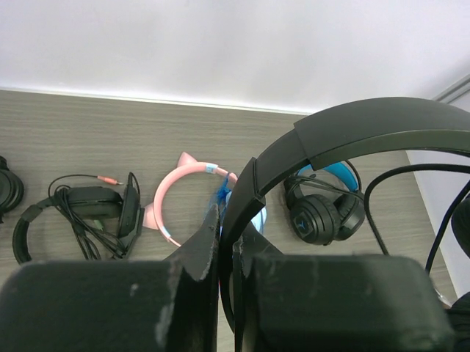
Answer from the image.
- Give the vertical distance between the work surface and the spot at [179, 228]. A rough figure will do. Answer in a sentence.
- Measured up from the work surface, the spot at [179, 228] is at 0 centimeters.
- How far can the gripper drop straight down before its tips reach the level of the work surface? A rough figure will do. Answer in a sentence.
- The fingertips are 40 centimeters off the work surface.
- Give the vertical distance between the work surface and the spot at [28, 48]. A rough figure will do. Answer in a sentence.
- The spot at [28, 48] is 10 centimeters above the work surface.
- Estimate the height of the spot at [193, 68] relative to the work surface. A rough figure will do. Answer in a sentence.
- Relative to the work surface, the height of the spot at [193, 68] is 10 centimeters.
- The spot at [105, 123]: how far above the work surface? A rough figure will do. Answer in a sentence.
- Relative to the work surface, the height of the spot at [105, 123] is 0 centimeters.
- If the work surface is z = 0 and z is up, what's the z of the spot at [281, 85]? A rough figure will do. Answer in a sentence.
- Measured up from the work surface, the spot at [281, 85] is at 8 centimeters.
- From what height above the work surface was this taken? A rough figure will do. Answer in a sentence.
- The camera is 54 centimeters above the work surface.
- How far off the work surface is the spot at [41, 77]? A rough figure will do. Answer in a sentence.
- The spot at [41, 77] is 3 centimeters above the work surface.
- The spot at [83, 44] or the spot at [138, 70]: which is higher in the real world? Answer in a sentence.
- The one that's higher is the spot at [83, 44].
